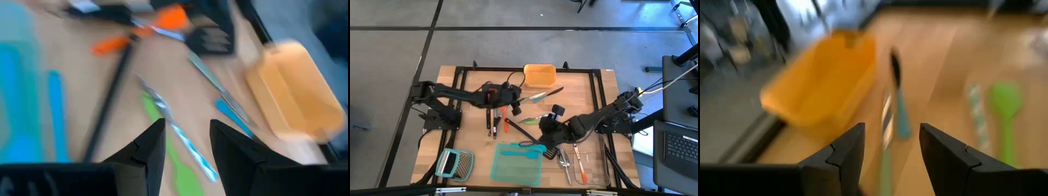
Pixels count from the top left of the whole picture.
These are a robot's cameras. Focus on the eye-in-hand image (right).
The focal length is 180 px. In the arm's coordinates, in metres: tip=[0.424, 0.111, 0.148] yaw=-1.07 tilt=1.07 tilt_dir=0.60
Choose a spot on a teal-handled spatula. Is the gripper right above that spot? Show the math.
Teal-handled spatula: pixel (901, 118)
Where the gripper would land: (905, 193)
Offset right in the image ≈ 0.005 m (measured parallel to the ground, though from here the point appears left of the landing spot)
Offset up in the image ≈ 0.118 m
Image right, in the arm's axes = (cos(yaw), sin(yaw)) = (cos(-1.07), sin(-1.07)) = (0.480, -0.877)
Image up, in the arm's axes = (-sin(yaw), cos(yaw)) = (0.877, 0.480)
Move = offset right × image right + offset up × image up = 0.005 × (0.480, -0.877) + 0.118 × (0.877, 0.480) = (0.106, 0.052) m
New position = tip + move = (0.424, 0.111) + (0.106, 0.052) = (0.530, 0.163) m
Length of the move = √(0.106² + 0.052²) = 0.118 m
Lined up (within 0.02 m)? 0.118 ≥ 0.02, so no
